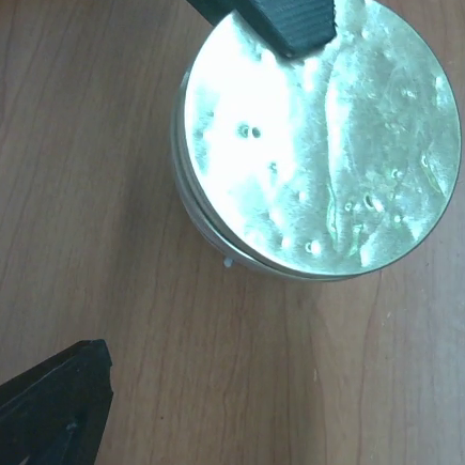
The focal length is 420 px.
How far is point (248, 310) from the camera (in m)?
0.187
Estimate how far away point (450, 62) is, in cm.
21.7
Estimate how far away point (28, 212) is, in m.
0.203
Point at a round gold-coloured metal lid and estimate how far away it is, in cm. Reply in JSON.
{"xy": [322, 158], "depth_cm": 11.1}
